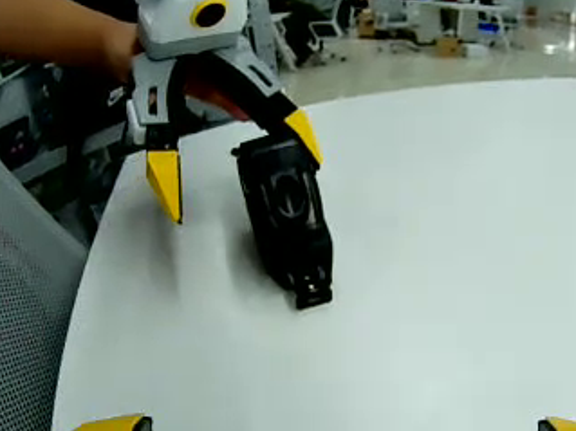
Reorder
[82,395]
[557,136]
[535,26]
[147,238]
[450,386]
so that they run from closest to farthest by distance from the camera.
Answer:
[450,386] → [82,395] → [147,238] → [557,136] → [535,26]

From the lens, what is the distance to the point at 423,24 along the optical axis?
412.2cm

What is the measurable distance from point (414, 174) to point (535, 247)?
144 mm

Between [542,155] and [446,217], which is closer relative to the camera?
[446,217]

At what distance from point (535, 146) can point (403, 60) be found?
383.1cm

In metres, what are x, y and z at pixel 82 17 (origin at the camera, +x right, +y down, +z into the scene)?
(-0.200, -0.185, 0.287)

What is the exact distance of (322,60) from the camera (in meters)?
4.120

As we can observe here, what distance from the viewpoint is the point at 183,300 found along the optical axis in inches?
10.28

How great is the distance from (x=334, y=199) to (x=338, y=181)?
32 millimetres

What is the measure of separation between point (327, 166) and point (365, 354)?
23.2 centimetres

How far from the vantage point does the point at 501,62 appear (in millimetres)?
3415

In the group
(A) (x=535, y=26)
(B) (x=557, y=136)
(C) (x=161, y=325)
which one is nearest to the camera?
(C) (x=161, y=325)

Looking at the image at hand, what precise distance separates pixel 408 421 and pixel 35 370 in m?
0.265

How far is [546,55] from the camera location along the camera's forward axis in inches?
136.83

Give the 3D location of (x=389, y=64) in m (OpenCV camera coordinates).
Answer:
(1.008, -1.597, 3.672)

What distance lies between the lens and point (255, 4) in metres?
0.903

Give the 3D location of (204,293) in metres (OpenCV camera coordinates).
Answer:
(-0.060, 0.054, 0.264)

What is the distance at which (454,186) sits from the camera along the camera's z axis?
0.324 meters

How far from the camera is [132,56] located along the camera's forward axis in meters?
0.275

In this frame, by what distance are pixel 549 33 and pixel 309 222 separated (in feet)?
18.273

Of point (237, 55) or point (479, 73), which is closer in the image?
point (237, 55)

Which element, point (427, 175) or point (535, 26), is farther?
point (535, 26)

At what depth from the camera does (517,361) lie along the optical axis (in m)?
0.169
